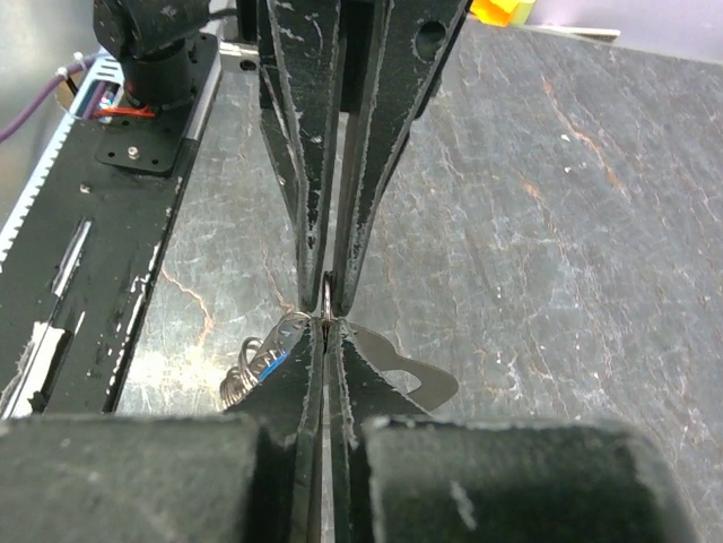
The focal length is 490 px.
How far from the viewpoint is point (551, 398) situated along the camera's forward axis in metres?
0.398

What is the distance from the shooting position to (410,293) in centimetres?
42.2

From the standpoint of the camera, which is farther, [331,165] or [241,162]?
[241,162]

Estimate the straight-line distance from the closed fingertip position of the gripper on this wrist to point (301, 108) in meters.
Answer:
0.064

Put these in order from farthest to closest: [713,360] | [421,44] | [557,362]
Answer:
[713,360], [557,362], [421,44]

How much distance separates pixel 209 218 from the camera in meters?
0.424

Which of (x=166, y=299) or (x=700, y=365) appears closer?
(x=166, y=299)

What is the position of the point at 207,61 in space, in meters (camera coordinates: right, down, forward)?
(-0.162, -0.220, 0.502)

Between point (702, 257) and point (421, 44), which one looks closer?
point (421, 44)

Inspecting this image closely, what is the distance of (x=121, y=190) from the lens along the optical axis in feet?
1.373

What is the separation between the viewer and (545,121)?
0.557 meters

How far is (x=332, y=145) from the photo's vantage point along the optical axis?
0.130 m

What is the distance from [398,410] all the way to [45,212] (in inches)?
16.65

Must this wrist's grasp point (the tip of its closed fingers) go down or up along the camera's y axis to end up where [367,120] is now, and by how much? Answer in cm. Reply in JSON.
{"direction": "up", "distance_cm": 5.6}

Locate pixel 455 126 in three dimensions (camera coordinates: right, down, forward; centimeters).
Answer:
(10.1, -15.6, 53.1)

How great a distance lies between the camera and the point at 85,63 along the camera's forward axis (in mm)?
484

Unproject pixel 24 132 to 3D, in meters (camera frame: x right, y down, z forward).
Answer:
(-0.313, -0.129, 0.432)

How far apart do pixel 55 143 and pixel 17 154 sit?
3.4cm

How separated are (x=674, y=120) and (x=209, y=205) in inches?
21.46

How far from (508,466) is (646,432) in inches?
17.36

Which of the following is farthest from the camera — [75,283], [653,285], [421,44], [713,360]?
[653,285]

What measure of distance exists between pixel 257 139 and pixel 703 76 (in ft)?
1.902

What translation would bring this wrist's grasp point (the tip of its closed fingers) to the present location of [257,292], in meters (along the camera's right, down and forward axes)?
(-0.075, 0.000, 0.249)

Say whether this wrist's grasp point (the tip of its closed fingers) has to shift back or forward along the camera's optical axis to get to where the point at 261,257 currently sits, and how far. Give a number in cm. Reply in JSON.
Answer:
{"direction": "forward", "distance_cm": 26.5}

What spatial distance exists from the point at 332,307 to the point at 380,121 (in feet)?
0.179

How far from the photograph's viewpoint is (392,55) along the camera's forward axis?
120 mm

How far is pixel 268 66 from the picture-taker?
0.515ft
